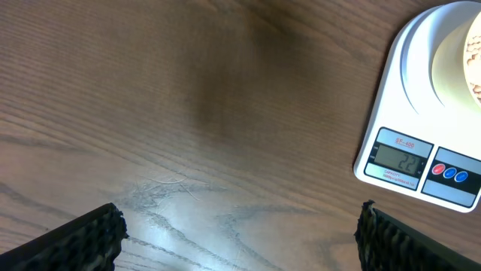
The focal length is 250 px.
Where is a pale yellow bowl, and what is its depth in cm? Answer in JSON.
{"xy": [458, 98], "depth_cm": 22.9}
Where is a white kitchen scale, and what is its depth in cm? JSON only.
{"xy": [419, 156], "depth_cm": 26.6}
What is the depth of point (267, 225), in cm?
26.6
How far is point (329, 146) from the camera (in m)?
0.275
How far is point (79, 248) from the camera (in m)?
0.072
